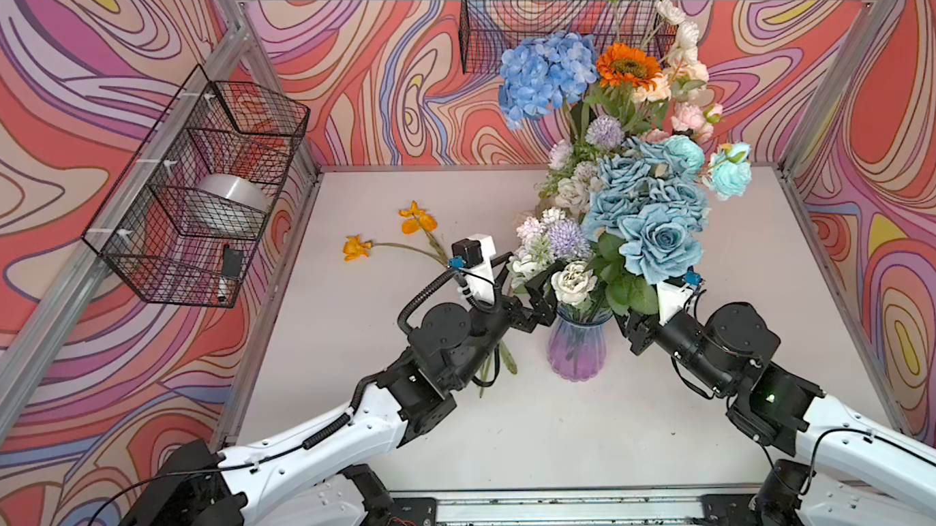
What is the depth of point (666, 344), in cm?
64.0
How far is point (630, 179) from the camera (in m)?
0.615
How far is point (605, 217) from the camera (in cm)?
61.5
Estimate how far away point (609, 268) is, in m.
0.631
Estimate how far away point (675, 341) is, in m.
0.630
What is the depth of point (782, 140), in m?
1.245
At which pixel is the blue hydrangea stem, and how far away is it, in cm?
(535, 78), 72.6 cm
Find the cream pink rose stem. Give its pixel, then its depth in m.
(690, 79), 0.850 m
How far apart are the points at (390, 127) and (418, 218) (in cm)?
24.8
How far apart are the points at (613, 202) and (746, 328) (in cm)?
20.9
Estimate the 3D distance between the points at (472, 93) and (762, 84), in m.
0.654
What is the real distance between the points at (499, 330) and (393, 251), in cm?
48.6
